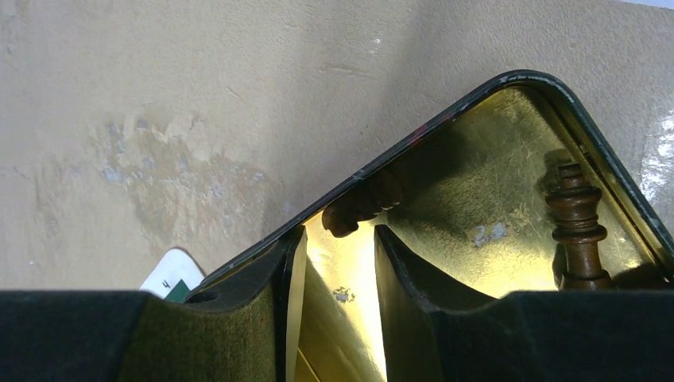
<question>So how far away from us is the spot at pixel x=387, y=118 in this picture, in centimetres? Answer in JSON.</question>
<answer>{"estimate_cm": 15.3}</answer>
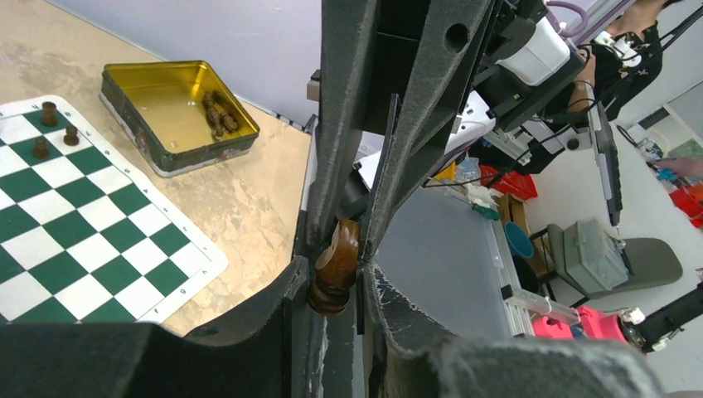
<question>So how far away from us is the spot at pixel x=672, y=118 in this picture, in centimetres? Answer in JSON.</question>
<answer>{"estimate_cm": 256.2}</answer>
